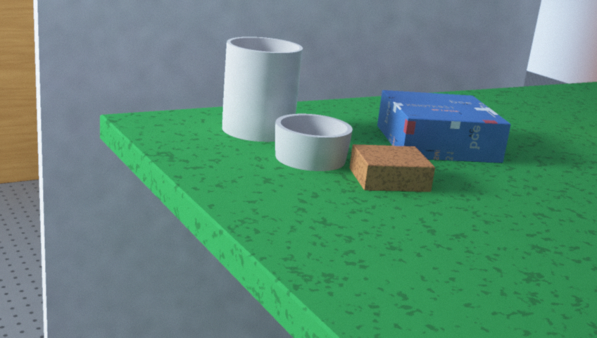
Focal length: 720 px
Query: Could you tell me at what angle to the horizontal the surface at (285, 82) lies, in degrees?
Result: 90°
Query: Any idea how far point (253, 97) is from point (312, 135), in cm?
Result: 10 cm
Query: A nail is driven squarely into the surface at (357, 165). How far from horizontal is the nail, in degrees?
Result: 0°
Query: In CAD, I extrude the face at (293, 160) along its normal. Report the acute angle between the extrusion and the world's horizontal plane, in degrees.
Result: 7°
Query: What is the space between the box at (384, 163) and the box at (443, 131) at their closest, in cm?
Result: 3 cm
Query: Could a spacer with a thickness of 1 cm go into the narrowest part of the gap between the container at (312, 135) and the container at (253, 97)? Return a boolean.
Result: true
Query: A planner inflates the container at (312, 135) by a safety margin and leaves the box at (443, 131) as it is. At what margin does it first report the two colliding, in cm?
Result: 6 cm
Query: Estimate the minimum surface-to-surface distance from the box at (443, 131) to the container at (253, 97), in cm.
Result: 11 cm
